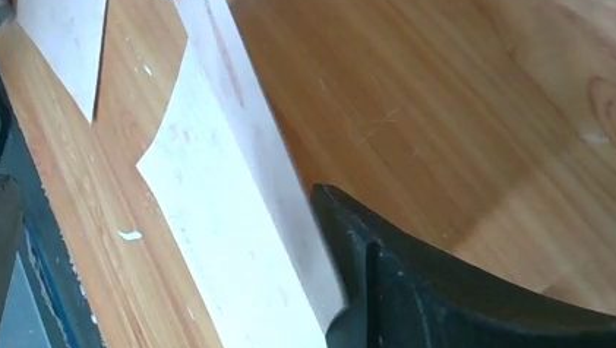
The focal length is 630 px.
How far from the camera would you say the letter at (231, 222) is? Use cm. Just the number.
27.3

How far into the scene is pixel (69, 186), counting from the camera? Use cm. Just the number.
43.1

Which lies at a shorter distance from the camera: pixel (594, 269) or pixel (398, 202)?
pixel (594, 269)

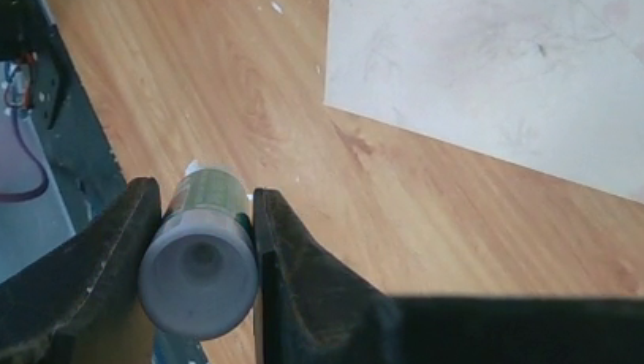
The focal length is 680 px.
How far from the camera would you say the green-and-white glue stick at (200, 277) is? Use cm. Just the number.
11.2

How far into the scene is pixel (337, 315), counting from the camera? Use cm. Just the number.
8.1

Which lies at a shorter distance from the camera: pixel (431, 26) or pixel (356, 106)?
pixel (431, 26)

